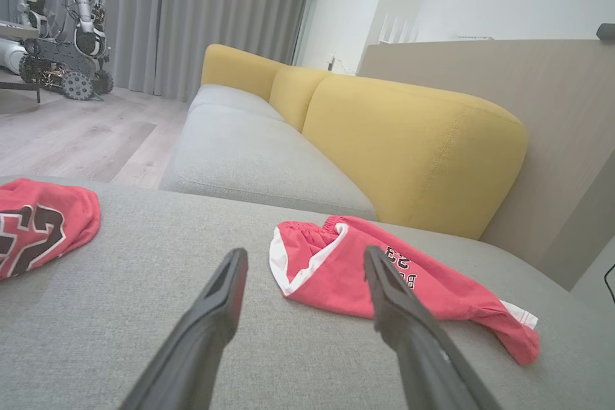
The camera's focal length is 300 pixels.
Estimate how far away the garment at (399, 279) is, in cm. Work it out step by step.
True span ≈ 36.4 cm
Opposite edges: (270, 244), (536, 317)
Span in pixels = √((536 - 270)² + (317 - 244)²) = 276 px
Distance from the camera = focal length × true span / span in pixels = 300 × 36.4 / 276 = 39.6 cm
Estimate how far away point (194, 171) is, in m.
0.67
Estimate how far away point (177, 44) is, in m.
3.06
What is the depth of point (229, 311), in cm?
8.2
